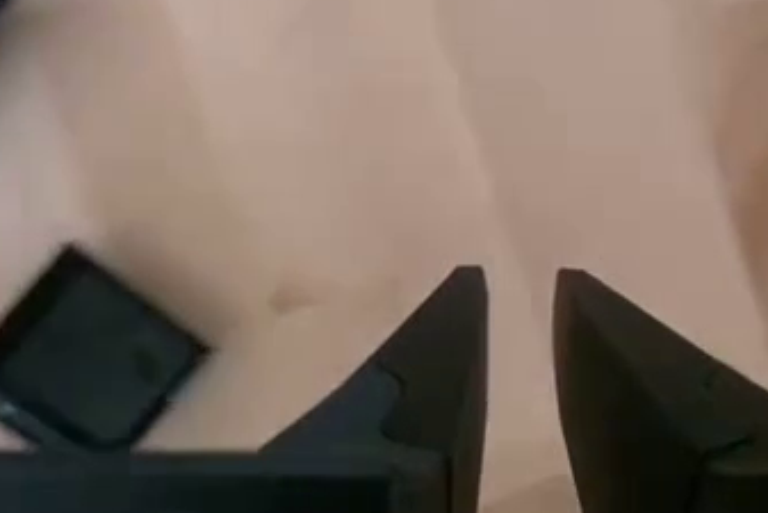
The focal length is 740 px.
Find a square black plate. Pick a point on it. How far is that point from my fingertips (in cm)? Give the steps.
Where the fingertips would meet: pixel (527, 316), depth ≈ 10.9 cm
Square black plate: pixel (76, 372), depth ≈ 25.7 cm
Forward = object depth - fingertip depth = 25.7 - 10.9 = 14.8 cm
Right of the fingertips ≈ -14.3 cm
Down from the fingertips ≈ 4.5 cm
Total distance = sqrt(forward^2 + right^2 + down^2) = sqrt(14.8^2 + (-14.3)^2 + 4.5^2) = 21.1 cm
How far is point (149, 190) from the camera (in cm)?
26.5
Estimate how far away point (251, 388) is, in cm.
27.5
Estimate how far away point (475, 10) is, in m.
0.288
